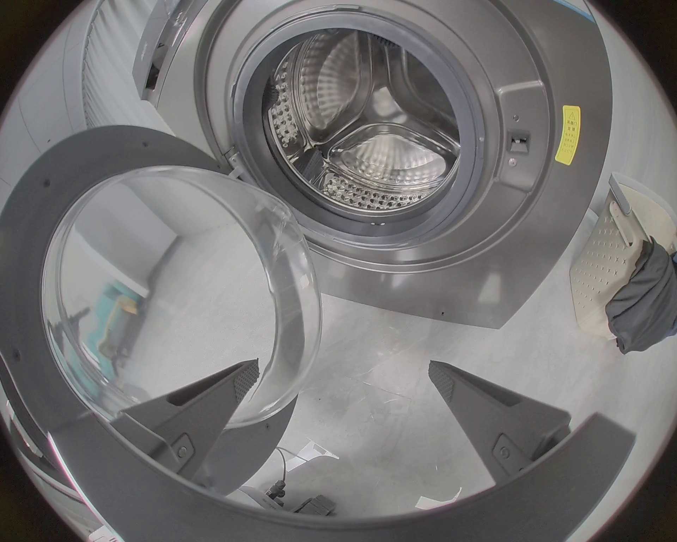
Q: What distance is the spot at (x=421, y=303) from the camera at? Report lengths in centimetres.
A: ~41.9 cm
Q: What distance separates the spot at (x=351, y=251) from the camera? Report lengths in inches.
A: ~14.2 in
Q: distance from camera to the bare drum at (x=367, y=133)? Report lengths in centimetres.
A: ~40.9 cm
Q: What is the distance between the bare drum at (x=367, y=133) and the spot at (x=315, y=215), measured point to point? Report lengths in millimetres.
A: ~286 mm
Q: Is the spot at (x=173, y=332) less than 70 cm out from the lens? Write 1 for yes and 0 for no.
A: 0
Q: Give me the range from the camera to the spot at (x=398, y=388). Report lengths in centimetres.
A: ~41.8 cm
